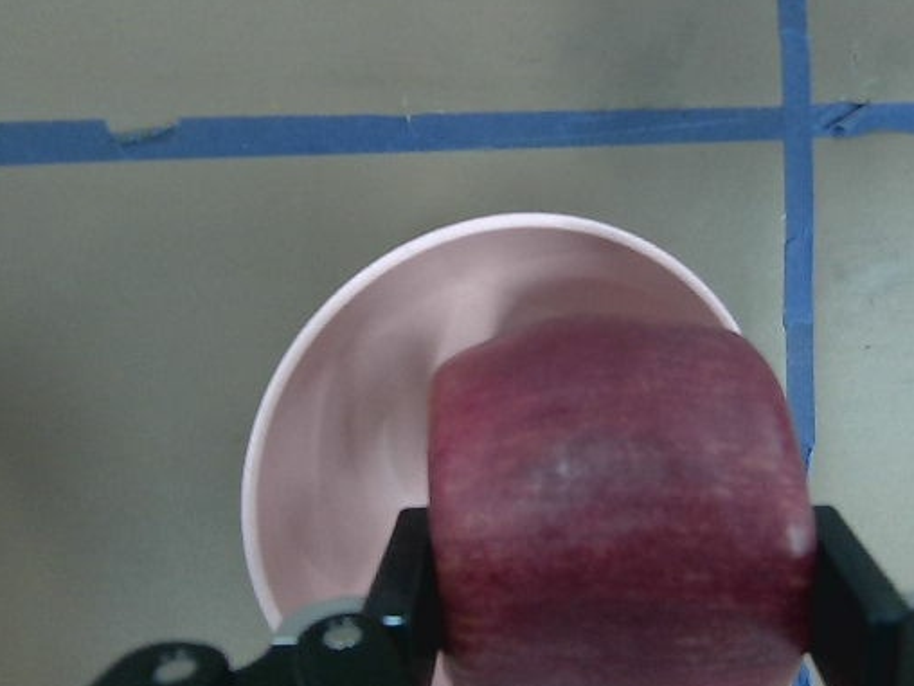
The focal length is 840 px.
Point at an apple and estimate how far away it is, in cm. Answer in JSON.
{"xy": [623, 537], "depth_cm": 13.1}
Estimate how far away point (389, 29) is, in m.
0.215
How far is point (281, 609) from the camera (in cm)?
17.3
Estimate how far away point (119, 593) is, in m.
0.211
